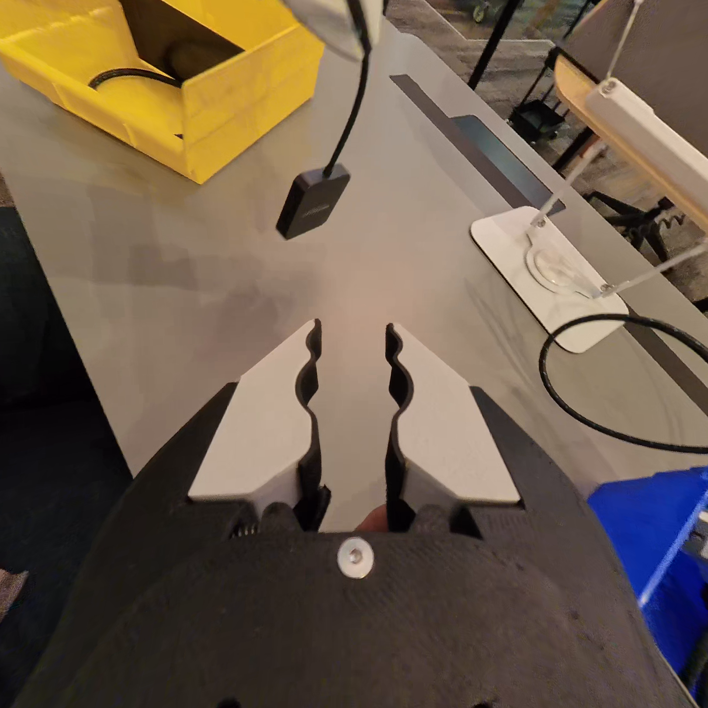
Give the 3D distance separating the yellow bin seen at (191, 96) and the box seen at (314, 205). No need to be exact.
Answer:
About 14 cm.
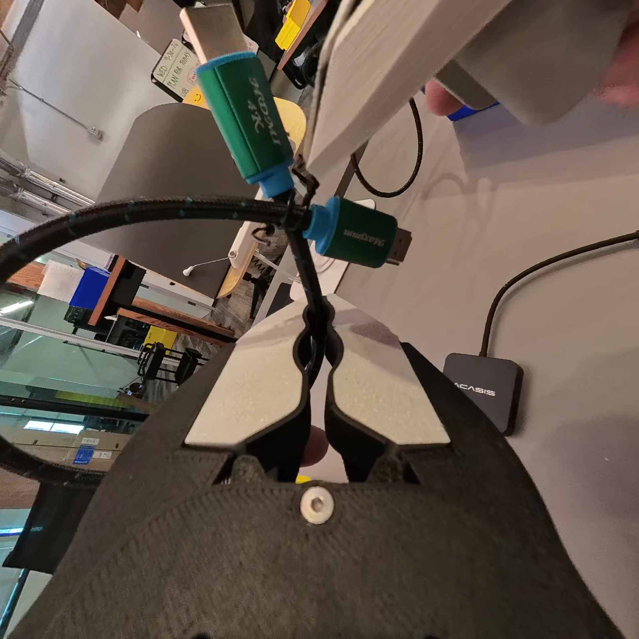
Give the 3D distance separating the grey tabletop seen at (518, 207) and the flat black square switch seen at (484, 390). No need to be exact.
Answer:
About 19 cm.
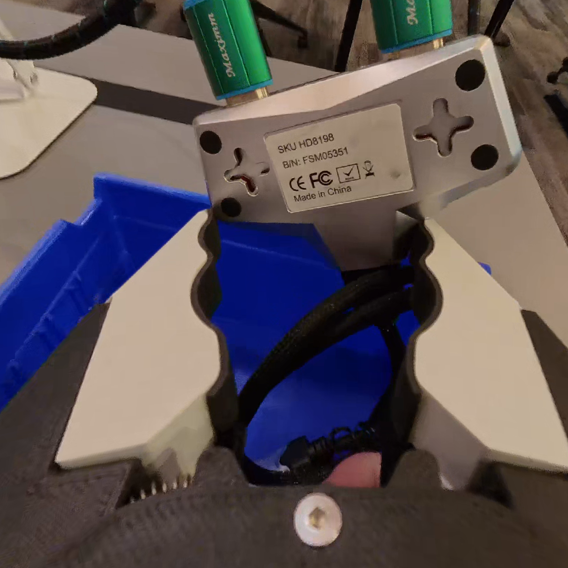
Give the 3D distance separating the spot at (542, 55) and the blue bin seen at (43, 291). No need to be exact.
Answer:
About 347 cm.
